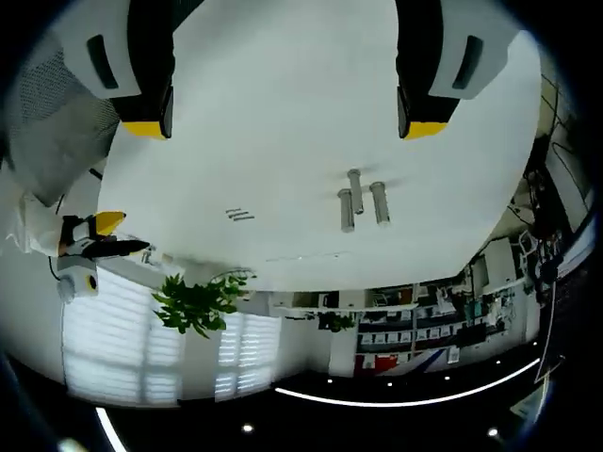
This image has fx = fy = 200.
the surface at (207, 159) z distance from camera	0.27 metres
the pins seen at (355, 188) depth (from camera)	0.28 metres
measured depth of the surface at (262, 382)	2.92 metres
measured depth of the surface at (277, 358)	3.43 metres
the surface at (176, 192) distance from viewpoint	0.35 metres
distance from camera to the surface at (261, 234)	0.50 metres
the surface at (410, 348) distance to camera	3.41 metres
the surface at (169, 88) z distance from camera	0.07 metres
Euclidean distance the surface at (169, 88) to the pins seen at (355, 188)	0.26 metres
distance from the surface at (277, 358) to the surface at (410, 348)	3.15 metres
